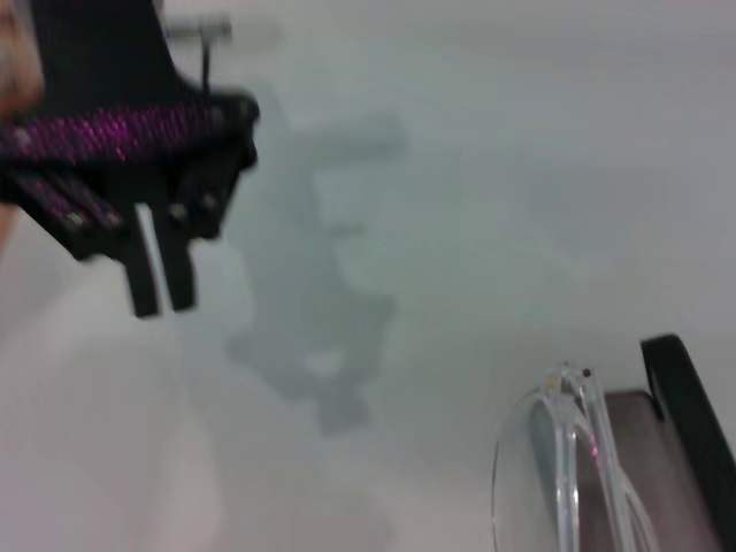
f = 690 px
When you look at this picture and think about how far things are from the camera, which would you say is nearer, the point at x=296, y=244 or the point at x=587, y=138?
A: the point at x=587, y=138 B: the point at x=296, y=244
B
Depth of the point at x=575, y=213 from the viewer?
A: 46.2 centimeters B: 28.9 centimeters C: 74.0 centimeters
A
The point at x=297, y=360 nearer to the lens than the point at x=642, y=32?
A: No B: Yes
B
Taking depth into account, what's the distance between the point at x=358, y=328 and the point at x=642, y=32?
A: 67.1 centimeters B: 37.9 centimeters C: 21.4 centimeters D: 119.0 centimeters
B
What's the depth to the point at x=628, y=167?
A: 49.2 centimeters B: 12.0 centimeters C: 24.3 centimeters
A
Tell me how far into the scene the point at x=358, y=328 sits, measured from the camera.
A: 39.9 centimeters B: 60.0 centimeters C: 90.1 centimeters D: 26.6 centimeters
A
